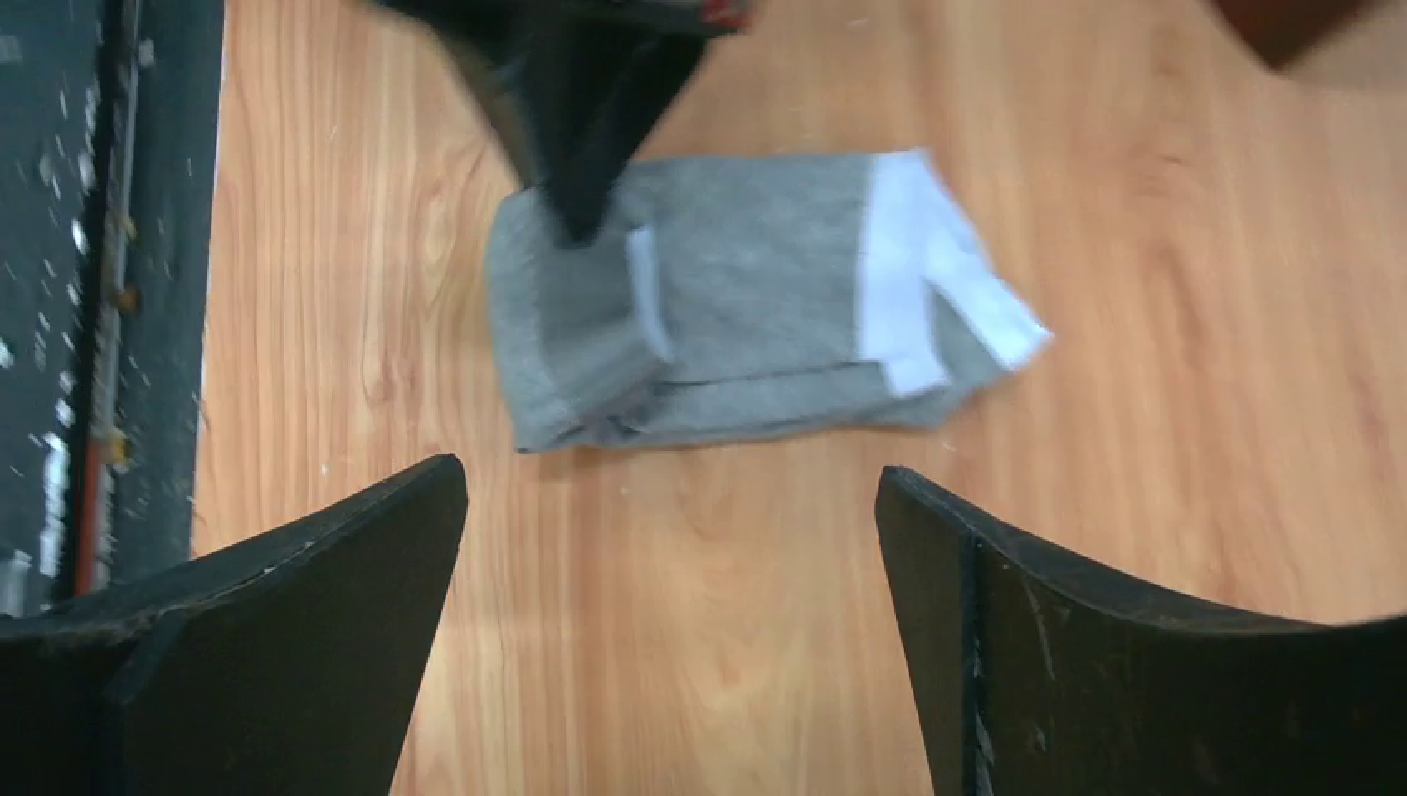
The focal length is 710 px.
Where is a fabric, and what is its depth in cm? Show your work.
Location: (778, 305)
Edge pixels: (492, 316), (996, 277)
Size in the image = √((996 − 492)² + (316 − 277)²) = 506 px
Real size ≈ 17.0 cm
Distance from the camera = focal length × real size ÷ size in the image = 710 × 17.0 ÷ 506 = 23.9 cm
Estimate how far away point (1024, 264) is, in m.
0.276
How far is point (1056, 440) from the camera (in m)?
0.266
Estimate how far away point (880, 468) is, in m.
0.255
